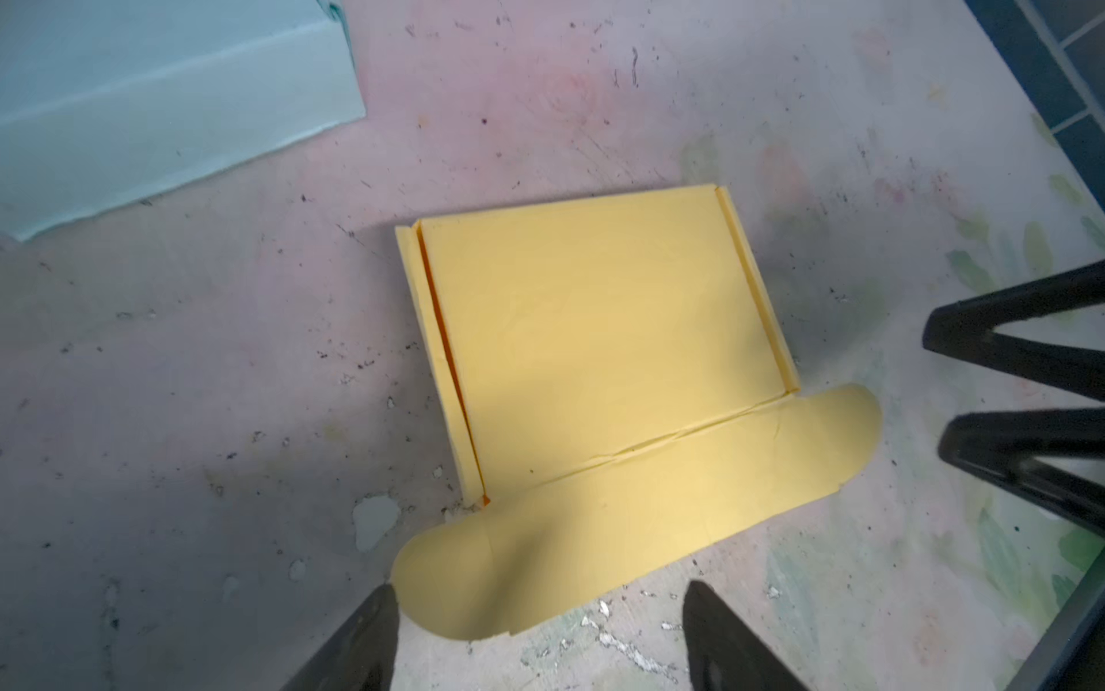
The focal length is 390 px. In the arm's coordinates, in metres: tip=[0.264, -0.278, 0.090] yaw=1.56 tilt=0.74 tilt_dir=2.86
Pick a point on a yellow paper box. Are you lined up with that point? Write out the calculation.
Yellow paper box: pixel (635, 435)
Spot straight below the gripper: (506, 569)
Error right in the picture: about 0.050 m
Error up in the picture: about 0.043 m
Picture right, in the arm's axes = (cos(yaw), sin(yaw)) = (cos(1.56), sin(1.56)) = (0.011, 1.000)
Picture up, in the arm's axes = (-sin(yaw), cos(yaw)) = (-1.000, 0.011)
Move = error right * picture right + error up * picture up = 0.050 * (0.011, 1.000) + 0.043 * (-1.000, 0.011) = (-0.042, 0.050) m
Target = tip + move = (0.264, -0.278) + (-0.042, 0.050) = (0.222, -0.228) m
Length of the move = sqrt((-0.042)^2 + 0.050^2) = 0.065 m
Lined up (within 0.02 m)? 0.065 >= 0.02, so no
